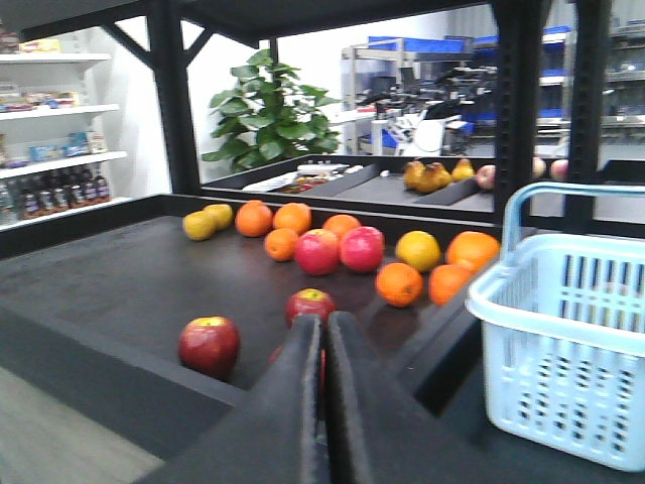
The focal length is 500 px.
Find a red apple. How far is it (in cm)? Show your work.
Location: (209, 340)
Edges: (182, 334), (238, 353)
Size in pixels = sqrt((238 - 182)**2 + (353 - 334)**2) = 59 px
Actual size ~ 7.6 cm
Distance from the camera = focal length * actual size / size in pixels = 500 * 7.6 / 59 = 64.4 cm
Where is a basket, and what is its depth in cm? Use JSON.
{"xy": [558, 307], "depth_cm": 67.8}
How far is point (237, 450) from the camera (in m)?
0.064
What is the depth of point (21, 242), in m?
1.283
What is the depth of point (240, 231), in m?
1.296
